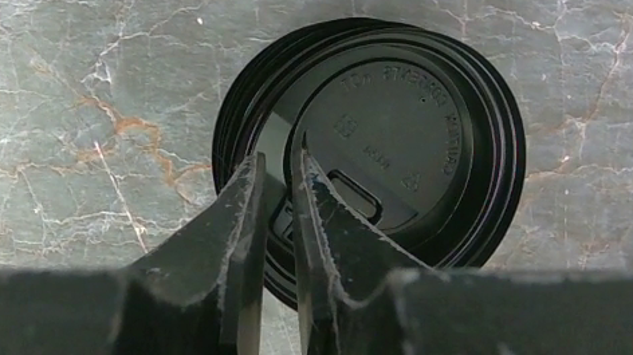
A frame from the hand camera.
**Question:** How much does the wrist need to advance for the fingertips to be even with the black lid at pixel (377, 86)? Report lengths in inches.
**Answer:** Around 1.4 in to go.

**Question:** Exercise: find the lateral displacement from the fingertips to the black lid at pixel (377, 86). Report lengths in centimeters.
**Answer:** Close to 3.0 cm to the right.

